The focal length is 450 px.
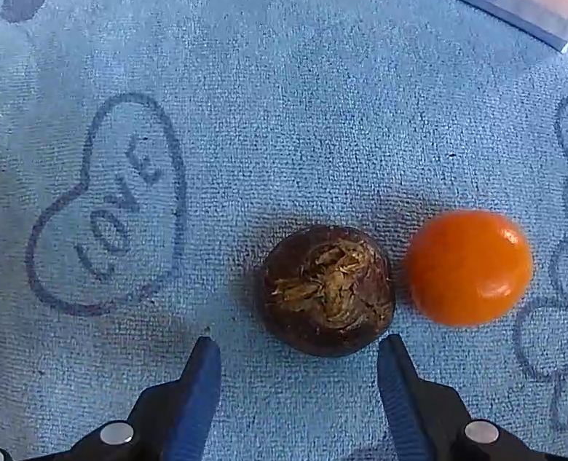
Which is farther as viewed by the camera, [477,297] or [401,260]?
[401,260]

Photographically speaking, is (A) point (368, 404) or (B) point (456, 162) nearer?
(A) point (368, 404)

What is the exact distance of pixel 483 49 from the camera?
0.564 feet

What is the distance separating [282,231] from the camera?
0.148 metres

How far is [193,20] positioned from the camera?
167mm

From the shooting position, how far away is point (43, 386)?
0.127m

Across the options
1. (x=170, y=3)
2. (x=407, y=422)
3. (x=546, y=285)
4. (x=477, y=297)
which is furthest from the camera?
(x=170, y=3)

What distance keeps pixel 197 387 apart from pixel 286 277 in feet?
0.133

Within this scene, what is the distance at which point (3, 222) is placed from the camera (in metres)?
0.141

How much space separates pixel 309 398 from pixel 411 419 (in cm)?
5.4

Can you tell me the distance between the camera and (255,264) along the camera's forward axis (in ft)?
0.474

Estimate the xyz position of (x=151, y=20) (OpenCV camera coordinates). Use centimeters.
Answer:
(-5.5, -8.7, 16.6)

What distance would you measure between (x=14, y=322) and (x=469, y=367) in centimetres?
15.7

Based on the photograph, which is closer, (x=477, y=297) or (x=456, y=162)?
(x=477, y=297)

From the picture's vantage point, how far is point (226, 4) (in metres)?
0.170

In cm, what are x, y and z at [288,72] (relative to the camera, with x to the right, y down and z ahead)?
(0.1, -6.0, 16.3)

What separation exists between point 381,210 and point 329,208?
0.72 inches

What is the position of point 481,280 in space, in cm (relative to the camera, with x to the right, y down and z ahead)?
(5.7, 1.4, 12.0)

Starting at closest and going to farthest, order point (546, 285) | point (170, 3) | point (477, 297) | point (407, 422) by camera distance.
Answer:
point (407, 422), point (477, 297), point (546, 285), point (170, 3)

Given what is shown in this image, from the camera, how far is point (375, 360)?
0.452 ft

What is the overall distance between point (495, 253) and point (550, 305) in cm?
4.9

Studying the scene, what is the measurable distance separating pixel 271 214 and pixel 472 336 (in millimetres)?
81

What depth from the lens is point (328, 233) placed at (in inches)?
5.11
